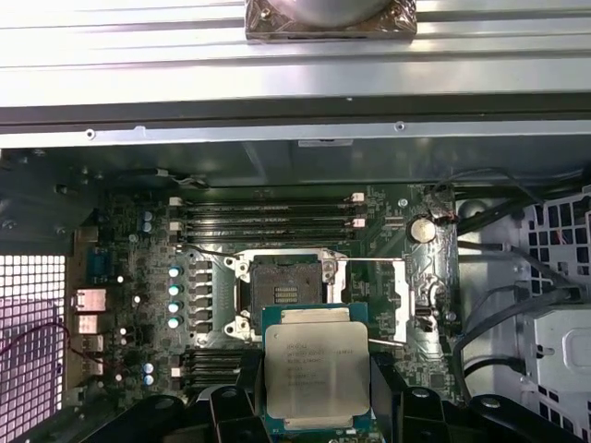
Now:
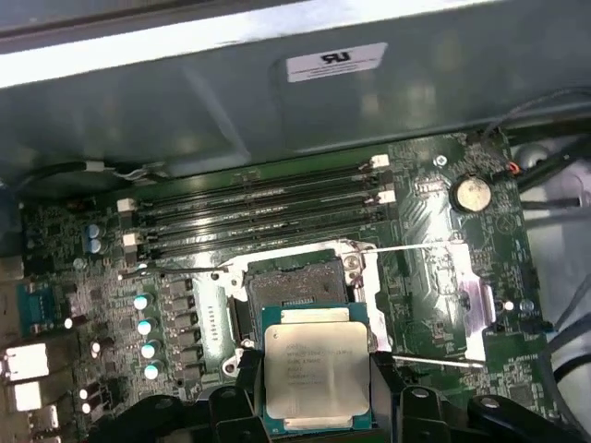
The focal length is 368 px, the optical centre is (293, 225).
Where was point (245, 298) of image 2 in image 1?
[248, 280]
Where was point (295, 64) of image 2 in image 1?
[302, 140]
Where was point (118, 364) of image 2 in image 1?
[149, 314]
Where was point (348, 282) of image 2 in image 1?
[324, 280]
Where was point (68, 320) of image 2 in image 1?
[120, 277]
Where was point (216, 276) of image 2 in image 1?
[230, 261]
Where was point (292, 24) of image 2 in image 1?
[300, 134]
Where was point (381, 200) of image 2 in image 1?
[355, 225]
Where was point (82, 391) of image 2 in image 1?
[122, 329]
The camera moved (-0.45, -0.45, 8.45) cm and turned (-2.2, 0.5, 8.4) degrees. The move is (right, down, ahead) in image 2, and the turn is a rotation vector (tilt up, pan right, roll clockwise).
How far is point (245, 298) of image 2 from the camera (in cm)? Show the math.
Match in image 1: (248, 280)
Lens distortion: small
With the camera's turn undone = (248, 280) rotated by (2.2, -0.5, -8.4) degrees = (252, 272)
Shift in y = 272 - 298 = -26 px
Pixels from centre = 272 - 225 = 47 px
Depth = (focal length × move down - pixels from centre × move ahead) / shift = (368 × (-0.45) - 47 × 8.45) / (-26) = (-165.6 - 397.15) / (-26) = -562.75 / (-26) = 21.6 cm
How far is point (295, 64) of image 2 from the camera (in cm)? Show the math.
Match in image 1: (302, 140)
Lens distortion: small
With the camera's turn undone = (302, 140) rotated by (2.2, -0.5, -8.4) degrees = (285, 125)
Shift in y = 125 - 64 = 61 px
Pixels from centre = 125 - 225 = -100 px
Depth = (focal length × move down - pixels from centre × move ahead) / shift = (368 × (-0.45) - (-100) × 8.45) / 61 = (-165.6 - (-845)) / 61 = 679.4 / 61 = 11.1 cm
